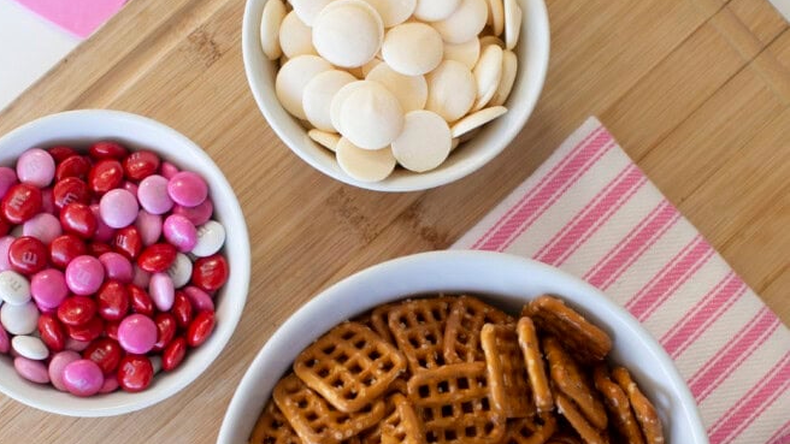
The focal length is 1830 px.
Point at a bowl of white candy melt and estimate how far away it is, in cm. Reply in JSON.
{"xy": [395, 40], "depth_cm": 61.3}
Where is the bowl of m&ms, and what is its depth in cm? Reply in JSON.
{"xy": [92, 262], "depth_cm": 61.3}
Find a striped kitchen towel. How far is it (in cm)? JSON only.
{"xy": [552, 230], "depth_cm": 63.9}
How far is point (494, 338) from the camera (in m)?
0.581
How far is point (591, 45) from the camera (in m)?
0.648
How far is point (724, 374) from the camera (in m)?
0.635
